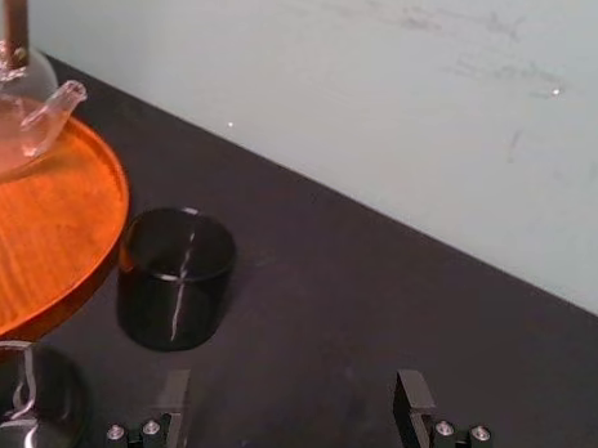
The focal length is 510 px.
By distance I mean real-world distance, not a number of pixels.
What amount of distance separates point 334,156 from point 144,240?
0.25 m

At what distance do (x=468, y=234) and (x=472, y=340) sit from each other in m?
0.13

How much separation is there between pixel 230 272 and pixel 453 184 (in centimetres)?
26.1

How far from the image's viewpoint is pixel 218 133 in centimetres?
53.7

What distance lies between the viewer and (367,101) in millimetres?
460

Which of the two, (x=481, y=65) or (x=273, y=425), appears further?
(x=481, y=65)

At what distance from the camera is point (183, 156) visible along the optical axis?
48.2 cm

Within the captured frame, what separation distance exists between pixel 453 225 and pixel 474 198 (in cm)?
3.4

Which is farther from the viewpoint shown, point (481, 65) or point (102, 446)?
point (481, 65)

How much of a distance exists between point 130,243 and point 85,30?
37.5cm

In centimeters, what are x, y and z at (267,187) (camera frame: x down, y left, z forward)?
(-3.4, 3.0, 47.6)

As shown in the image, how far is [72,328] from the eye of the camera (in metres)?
0.29

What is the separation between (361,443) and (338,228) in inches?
8.18

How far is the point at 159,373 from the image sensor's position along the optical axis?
0.28 metres

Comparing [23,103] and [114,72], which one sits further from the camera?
[114,72]

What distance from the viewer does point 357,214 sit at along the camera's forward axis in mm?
479

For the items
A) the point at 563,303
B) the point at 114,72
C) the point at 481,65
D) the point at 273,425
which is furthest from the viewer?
the point at 114,72

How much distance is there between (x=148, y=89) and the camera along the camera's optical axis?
550 mm

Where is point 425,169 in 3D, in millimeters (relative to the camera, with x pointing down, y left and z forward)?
(-50, -115, 467)

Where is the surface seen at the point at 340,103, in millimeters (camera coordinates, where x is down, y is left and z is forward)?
(-111, -38, 471)

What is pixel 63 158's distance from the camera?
0.42 metres

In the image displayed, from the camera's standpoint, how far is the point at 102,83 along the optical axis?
1.863 ft

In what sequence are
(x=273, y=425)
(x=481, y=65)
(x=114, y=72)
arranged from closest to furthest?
(x=273, y=425) < (x=481, y=65) < (x=114, y=72)
